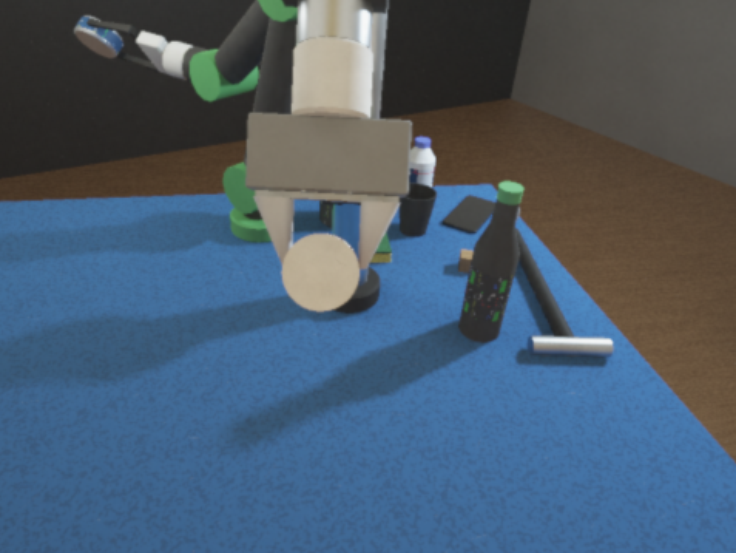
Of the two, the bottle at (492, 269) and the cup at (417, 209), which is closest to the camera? The bottle
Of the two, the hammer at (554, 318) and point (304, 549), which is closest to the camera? Point (304, 549)
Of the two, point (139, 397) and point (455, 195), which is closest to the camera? Point (139, 397)
